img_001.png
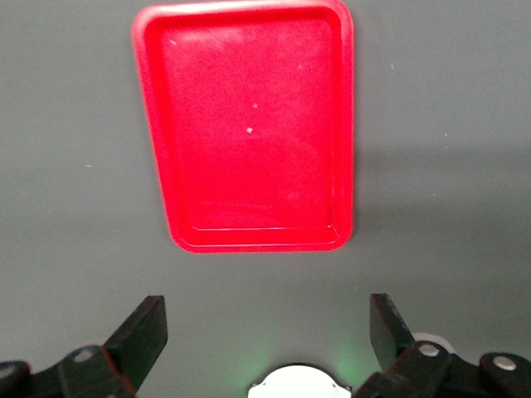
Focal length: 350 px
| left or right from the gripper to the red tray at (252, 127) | Left. |
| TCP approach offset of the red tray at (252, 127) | 0.33 meters. |
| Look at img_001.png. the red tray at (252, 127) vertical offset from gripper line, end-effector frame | Up 0.11 meters. |
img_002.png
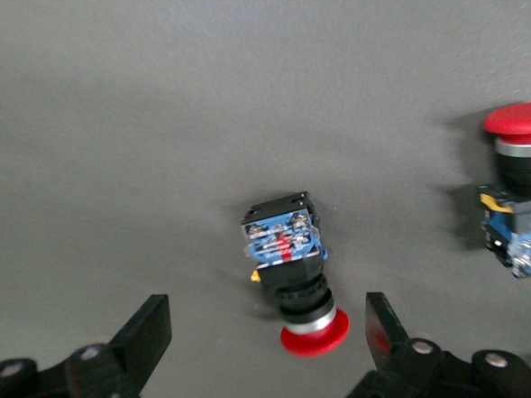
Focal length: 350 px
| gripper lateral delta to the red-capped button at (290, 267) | Right 0.01 meters. |
